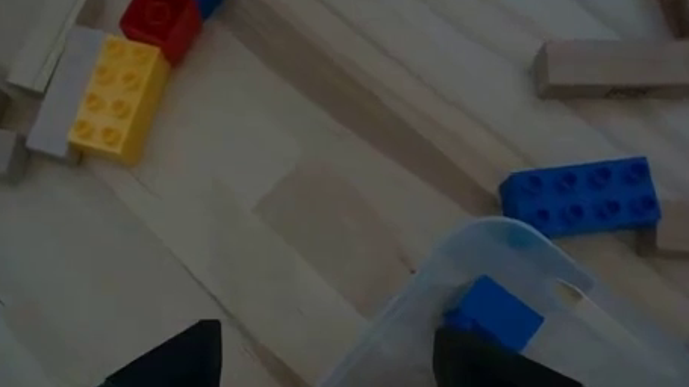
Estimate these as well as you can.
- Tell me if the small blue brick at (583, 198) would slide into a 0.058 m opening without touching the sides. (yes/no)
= yes
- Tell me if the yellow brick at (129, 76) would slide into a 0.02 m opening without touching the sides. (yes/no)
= no
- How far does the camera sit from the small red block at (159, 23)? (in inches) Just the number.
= 10
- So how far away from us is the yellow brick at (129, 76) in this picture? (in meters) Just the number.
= 0.26
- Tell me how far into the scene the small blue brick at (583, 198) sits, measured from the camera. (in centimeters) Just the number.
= 23
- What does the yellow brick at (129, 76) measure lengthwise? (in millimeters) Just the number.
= 64
